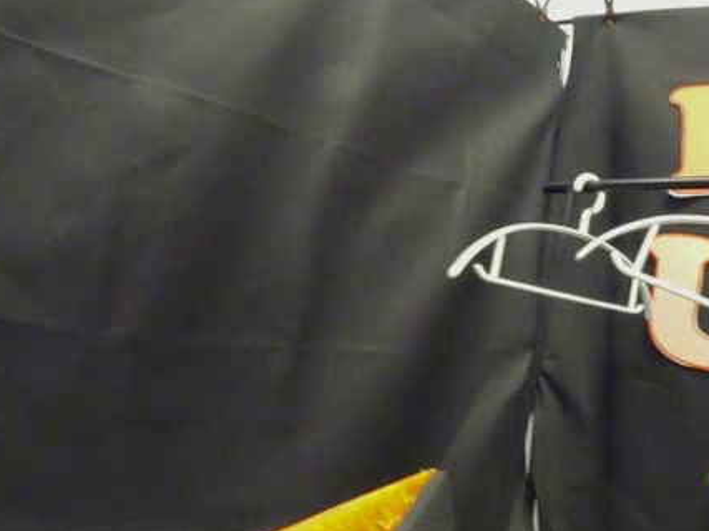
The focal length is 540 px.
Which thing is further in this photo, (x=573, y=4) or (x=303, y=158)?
(x=573, y=4)

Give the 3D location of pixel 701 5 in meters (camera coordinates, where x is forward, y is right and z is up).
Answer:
(1.012, 0.839, 0.795)

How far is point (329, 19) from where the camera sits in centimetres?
91.7

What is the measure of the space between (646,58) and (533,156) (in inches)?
16.50

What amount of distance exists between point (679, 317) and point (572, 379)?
32.3cm

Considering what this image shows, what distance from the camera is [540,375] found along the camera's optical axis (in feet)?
4.035

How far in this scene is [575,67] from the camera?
4.195 ft

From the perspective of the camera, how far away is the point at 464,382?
3.575 ft

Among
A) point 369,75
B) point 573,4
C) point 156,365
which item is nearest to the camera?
point 156,365

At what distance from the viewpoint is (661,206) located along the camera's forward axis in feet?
3.250

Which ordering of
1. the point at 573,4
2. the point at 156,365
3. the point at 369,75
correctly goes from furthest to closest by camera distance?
the point at 573,4 → the point at 369,75 → the point at 156,365

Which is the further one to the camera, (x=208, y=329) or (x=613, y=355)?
(x=613, y=355)

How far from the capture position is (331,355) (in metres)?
0.920

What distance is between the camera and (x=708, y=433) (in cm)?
90.0

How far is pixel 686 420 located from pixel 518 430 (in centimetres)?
39.8

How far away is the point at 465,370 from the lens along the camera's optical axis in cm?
109.4

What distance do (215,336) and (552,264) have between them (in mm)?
835

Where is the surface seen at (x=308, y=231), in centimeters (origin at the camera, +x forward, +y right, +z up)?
(90.5, -8.1, 6.3)

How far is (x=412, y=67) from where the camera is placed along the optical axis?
3.405 feet

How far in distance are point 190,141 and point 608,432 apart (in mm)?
1110

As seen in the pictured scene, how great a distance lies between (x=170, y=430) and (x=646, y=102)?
1262 mm

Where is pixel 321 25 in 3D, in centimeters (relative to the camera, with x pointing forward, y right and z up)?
(90.6, -9.9, 48.7)

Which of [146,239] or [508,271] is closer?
[146,239]
